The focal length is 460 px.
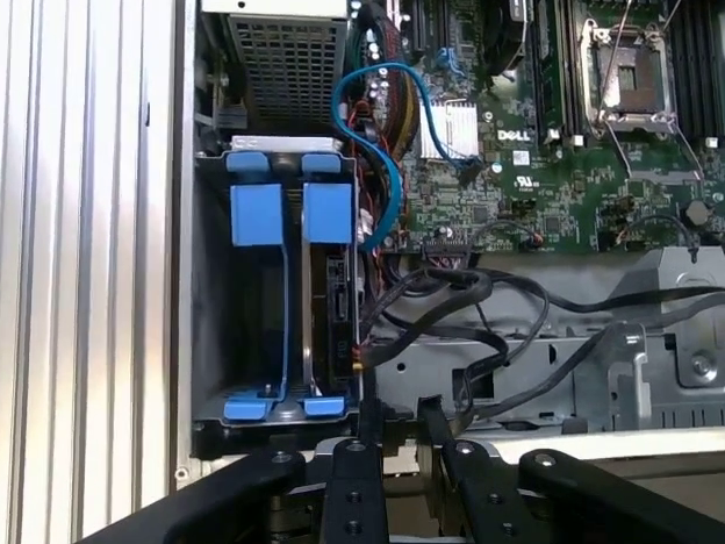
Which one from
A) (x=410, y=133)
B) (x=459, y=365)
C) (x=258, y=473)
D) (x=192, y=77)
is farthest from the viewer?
(x=410, y=133)

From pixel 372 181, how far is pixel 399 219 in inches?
2.84

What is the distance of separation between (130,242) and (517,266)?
0.294 metres

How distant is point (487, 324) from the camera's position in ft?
1.089

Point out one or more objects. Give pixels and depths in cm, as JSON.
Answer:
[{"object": "disk", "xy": [337, 305], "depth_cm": 20.0}, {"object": "blue rails", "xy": [257, 215], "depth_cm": 19.6}]

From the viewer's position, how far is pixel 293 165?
0.204 m

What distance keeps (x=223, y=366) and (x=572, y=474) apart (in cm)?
20.2

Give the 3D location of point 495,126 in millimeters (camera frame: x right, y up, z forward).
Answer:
(103, 113, 358)

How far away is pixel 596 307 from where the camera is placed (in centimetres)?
31.7

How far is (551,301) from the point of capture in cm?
35.3

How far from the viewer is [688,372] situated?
0.270 metres

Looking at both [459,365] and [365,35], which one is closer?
[459,365]

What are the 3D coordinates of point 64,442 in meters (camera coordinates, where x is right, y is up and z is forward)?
(-0.208, -0.119, 0.316)

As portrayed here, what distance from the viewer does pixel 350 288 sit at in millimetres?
203

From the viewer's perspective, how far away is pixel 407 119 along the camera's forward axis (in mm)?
283

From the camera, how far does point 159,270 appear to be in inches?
13.36

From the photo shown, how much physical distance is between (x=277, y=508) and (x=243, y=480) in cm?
1.0

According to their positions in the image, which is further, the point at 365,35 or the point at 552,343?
the point at 365,35
